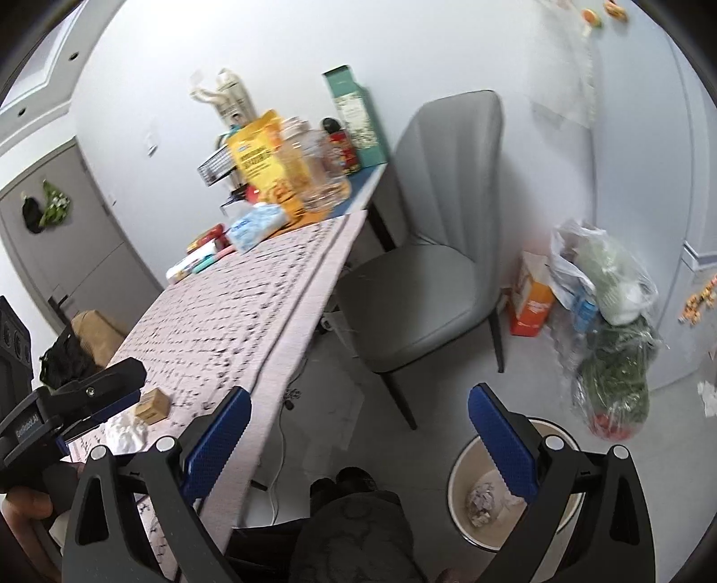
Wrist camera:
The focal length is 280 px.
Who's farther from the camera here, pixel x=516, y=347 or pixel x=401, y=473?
Pixel x=516, y=347.

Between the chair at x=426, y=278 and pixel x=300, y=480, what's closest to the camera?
The chair at x=426, y=278.

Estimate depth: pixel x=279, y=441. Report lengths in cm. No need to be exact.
106 cm.

